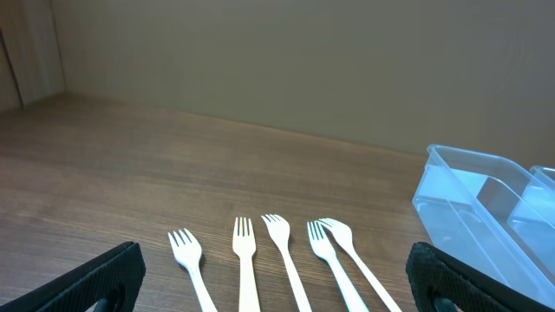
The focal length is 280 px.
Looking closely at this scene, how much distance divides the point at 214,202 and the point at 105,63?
0.467m

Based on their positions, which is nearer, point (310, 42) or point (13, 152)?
point (13, 152)

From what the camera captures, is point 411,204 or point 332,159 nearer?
point 411,204

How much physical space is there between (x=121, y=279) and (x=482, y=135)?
0.704 metres

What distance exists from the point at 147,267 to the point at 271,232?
14.0 centimetres

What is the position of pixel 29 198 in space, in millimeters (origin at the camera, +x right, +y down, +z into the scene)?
(-302, 51, 337)

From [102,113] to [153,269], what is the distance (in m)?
0.427

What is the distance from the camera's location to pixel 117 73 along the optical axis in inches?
24.73

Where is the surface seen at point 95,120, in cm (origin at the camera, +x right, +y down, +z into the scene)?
(-35.5, -7.0, 54.2)

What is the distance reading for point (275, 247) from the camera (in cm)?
33.2

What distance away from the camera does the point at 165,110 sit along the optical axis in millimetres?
636

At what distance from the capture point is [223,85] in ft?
2.006

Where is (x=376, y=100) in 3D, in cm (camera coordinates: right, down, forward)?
(20.5, -11.7, 58.5)

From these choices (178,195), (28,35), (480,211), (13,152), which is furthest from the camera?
(28,35)

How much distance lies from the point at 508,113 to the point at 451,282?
0.658 m

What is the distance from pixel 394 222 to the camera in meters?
0.408

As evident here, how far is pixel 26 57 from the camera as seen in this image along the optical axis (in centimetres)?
54.5

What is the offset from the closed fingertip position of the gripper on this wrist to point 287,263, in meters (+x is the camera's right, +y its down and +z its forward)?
(0.011, 0.083, 0.215)

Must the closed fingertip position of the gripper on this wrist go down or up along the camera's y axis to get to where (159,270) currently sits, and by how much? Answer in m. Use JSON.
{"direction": "down", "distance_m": 0.080}

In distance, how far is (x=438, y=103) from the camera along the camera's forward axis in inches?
22.52

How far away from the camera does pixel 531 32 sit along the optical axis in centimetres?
49.3

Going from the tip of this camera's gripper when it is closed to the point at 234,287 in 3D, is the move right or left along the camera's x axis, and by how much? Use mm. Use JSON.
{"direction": "left", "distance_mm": 42}

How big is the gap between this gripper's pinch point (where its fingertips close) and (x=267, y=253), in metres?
0.238

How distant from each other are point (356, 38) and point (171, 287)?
508mm

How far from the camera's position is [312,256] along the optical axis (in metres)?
0.328

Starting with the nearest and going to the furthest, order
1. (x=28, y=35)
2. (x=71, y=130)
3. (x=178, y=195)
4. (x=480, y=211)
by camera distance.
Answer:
(x=480, y=211), (x=178, y=195), (x=71, y=130), (x=28, y=35)
